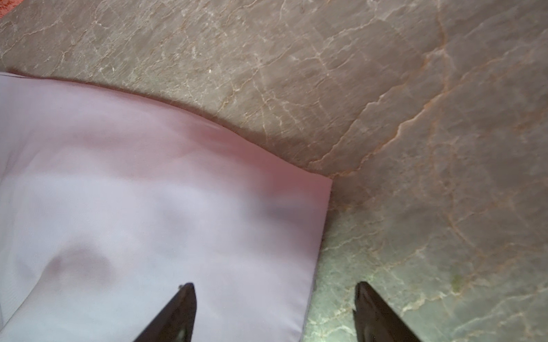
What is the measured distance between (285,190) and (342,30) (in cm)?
10.7

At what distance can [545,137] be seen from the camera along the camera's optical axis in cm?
11.6

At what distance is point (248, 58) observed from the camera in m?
0.175

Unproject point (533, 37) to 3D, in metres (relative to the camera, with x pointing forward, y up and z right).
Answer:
(0.122, 0.066, 0.137)

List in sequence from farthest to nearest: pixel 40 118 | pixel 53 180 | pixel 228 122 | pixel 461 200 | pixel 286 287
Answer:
pixel 40 118, pixel 53 180, pixel 228 122, pixel 286 287, pixel 461 200

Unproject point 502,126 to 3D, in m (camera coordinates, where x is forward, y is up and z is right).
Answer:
(0.122, 0.022, 0.121)

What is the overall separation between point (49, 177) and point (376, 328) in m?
0.283

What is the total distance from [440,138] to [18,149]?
387mm

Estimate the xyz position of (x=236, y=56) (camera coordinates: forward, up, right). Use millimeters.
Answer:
(178, 83, -29)

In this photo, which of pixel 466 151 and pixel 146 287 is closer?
pixel 466 151

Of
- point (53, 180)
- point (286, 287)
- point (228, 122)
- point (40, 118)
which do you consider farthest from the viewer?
point (40, 118)

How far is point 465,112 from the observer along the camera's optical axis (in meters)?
0.128

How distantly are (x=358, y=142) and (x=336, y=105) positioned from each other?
1.07 inches

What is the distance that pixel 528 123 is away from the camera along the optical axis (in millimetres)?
119

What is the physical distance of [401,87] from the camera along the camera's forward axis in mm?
139

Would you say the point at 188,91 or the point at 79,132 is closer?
the point at 188,91

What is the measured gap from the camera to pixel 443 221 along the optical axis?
0.126 meters

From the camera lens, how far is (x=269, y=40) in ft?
0.561

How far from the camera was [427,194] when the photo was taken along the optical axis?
0.130 m

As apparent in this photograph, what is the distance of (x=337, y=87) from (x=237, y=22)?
3.79 inches

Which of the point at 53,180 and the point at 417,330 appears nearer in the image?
the point at 417,330

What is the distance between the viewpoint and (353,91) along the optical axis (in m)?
0.148

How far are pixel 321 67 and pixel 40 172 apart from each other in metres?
0.274
